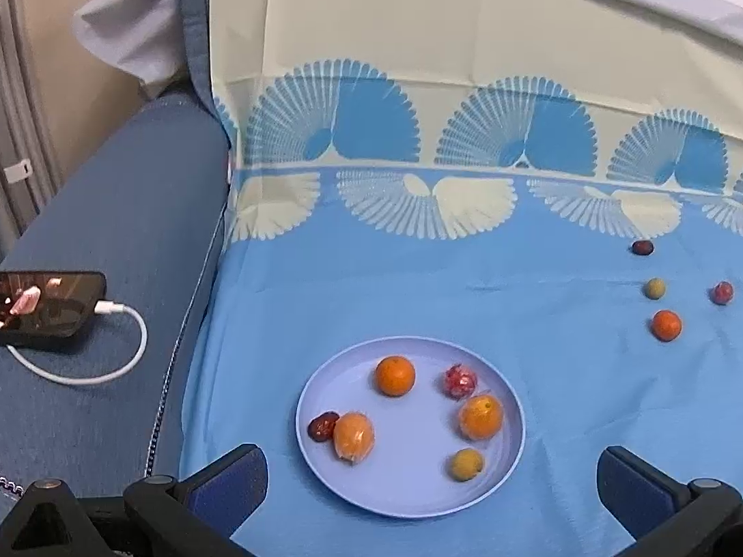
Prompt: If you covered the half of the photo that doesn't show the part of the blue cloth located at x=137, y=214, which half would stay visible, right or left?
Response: left

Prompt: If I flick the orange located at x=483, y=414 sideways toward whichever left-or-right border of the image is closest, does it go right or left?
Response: right

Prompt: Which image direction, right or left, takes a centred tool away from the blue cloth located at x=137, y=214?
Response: right

